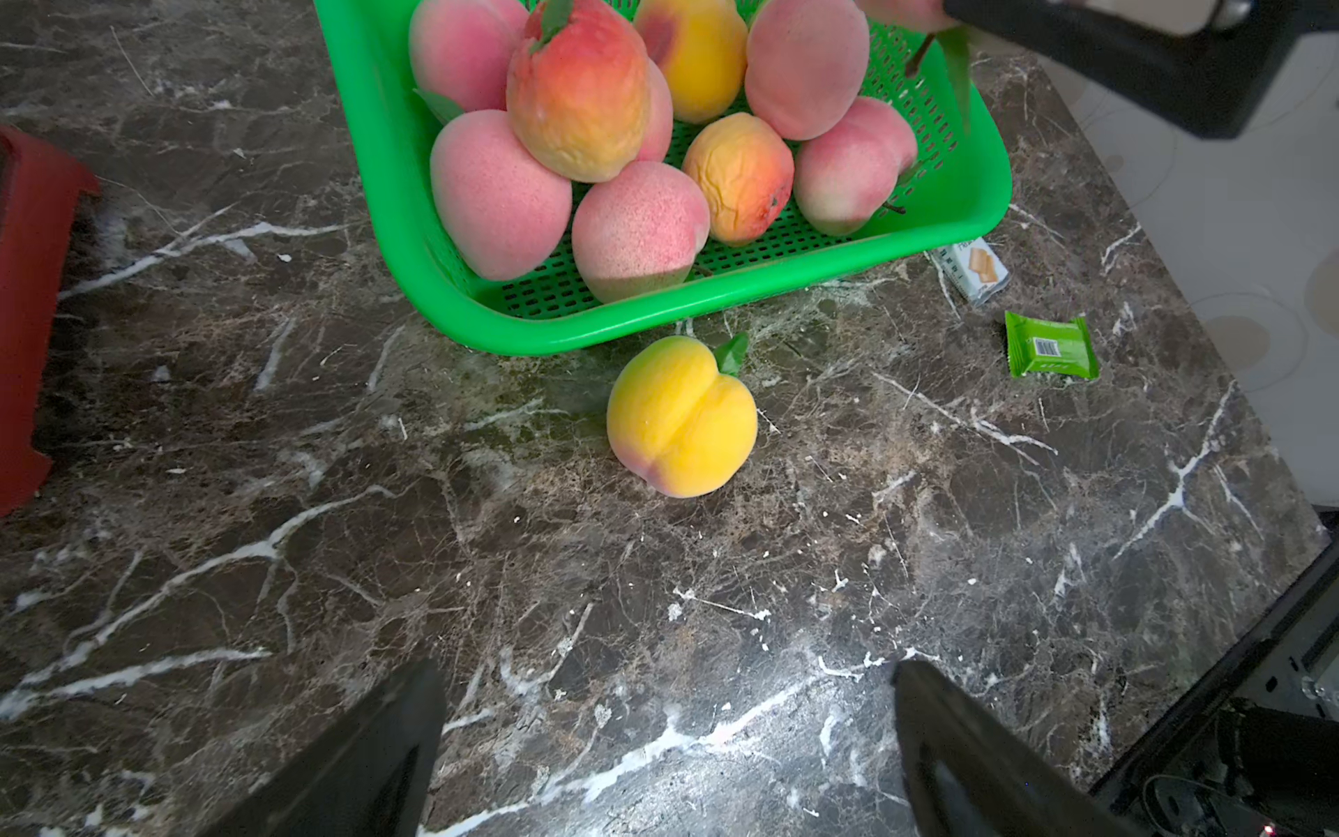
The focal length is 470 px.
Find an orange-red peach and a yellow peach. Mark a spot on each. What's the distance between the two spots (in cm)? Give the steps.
Orange-red peach: at (579, 91), depth ≈ 19.6 cm
Yellow peach: at (681, 408), depth ≈ 23.3 cm
Difference across the image ≈ 13.1 cm
Depth difference = 23.3 - 19.6 = 3.7 cm
Distance = √(difference across the image² + depth difference²) = √(13.1² + 3.7²) = 13.6 cm
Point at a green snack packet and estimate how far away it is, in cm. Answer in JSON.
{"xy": [1048, 347], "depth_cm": 38.7}
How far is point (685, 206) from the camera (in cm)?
25.5
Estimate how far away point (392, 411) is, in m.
0.267
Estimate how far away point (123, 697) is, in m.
0.209
